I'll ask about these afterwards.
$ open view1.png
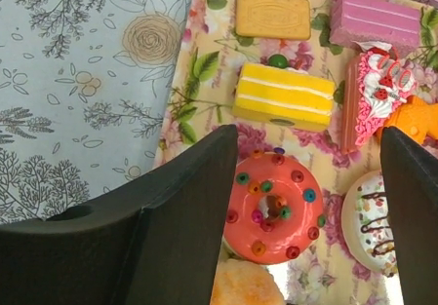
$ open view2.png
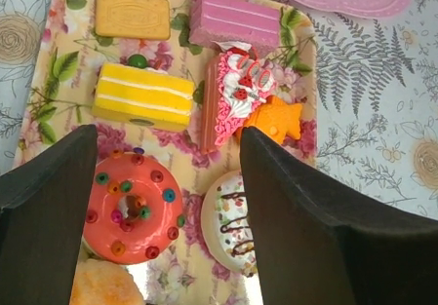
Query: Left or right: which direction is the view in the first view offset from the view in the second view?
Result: Left.
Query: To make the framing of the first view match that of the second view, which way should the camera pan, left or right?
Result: Right.
